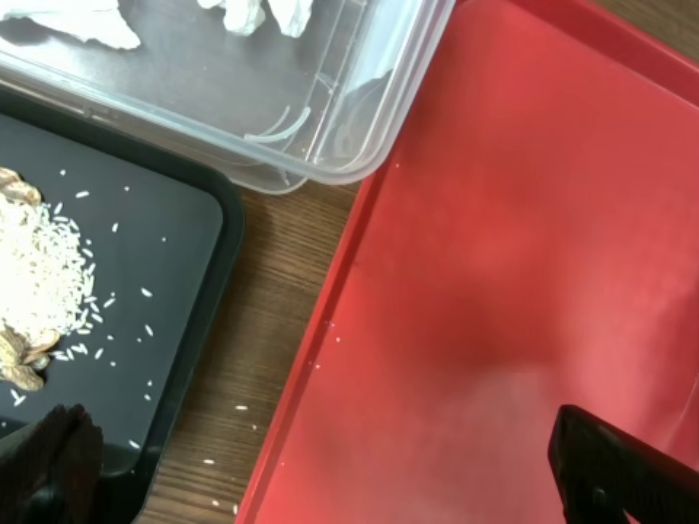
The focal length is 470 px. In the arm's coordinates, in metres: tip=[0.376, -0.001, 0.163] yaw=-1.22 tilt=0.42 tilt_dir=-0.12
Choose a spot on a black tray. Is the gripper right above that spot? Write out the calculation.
Black tray: pixel (181, 204)
Where the gripper would land: (262, 297)
Error right in the picture ≈ -0.042 m
Error up in the picture ≈ 0.051 m
Picture right, in the arm's axes = (cos(yaw), sin(yaw)) = (cos(-1.22), sin(-1.22)) = (0.344, -0.939)
Picture up, in the arm's axes = (-sin(yaw), cos(yaw)) = (0.939, 0.344)
Move = error right × picture right + error up × picture up = -0.042 × (0.344, -0.939) + 0.051 × (0.939, 0.344) = (0.033, 0.057) m
Target = tip + move = (0.376, -0.001) + (0.033, 0.057) = (0.409, 0.056) m
Distance to move = √(0.033² + 0.057²) = 0.066 m
Lined up (within 0.02 m)? 0.066 ≥ 0.02, so no
